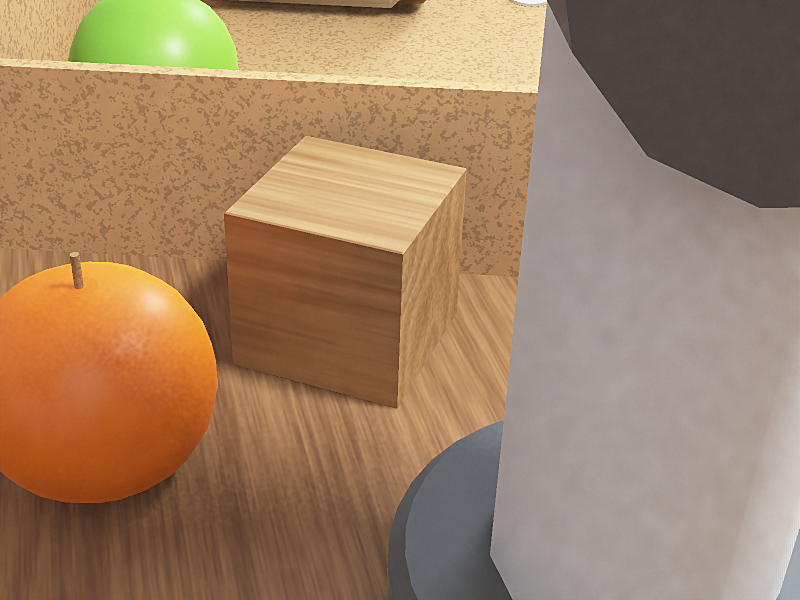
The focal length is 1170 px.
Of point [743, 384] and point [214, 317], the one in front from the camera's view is point [743, 384].
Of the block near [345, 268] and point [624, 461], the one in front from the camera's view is point [624, 461].
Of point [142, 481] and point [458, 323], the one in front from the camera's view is point [142, 481].
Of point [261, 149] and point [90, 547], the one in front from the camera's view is point [90, 547].
